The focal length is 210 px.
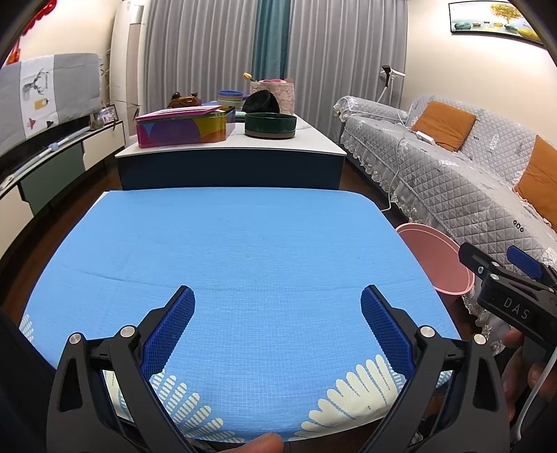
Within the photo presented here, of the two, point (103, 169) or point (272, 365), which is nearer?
point (272, 365)

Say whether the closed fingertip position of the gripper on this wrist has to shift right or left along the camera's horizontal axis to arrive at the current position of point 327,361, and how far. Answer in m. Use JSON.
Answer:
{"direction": "right", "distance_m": 0.052}

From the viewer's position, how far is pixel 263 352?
0.202 m

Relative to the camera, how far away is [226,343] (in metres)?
0.205

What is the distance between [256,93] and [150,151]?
1.875 feet

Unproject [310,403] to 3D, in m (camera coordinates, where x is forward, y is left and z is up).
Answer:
(0.156, -0.031, -0.173)

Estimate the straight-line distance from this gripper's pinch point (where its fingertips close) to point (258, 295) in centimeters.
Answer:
14.6

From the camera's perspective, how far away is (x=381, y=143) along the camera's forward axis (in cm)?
110.9

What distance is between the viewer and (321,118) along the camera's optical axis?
208.9cm

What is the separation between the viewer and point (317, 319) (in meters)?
0.240

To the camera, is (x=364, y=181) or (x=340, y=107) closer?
(x=364, y=181)

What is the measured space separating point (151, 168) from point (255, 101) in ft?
1.789

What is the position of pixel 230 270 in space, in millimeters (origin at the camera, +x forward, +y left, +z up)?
(294, 68, -61)

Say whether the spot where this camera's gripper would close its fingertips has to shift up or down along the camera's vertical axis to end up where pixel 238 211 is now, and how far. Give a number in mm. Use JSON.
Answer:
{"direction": "up", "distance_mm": 65}

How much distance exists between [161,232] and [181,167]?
0.617 feet

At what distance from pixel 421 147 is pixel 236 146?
931mm

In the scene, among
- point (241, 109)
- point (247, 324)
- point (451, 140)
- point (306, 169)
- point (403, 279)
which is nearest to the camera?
point (247, 324)

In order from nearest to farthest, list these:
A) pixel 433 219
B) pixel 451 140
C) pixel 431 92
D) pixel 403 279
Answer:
pixel 403 279, pixel 433 219, pixel 451 140, pixel 431 92

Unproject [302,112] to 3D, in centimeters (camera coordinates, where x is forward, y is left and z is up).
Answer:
(205.7, -25.6, 122.5)

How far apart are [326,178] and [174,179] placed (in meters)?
0.372

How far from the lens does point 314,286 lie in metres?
0.282

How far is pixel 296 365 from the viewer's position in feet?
0.629

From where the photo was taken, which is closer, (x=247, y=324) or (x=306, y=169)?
(x=247, y=324)

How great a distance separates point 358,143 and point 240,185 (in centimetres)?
125.0

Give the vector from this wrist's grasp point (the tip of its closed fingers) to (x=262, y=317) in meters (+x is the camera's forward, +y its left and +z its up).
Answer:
(0.107, 0.019, -0.072)

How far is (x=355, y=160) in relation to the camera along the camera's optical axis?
1.514 m

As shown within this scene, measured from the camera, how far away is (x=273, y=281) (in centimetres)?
28.5
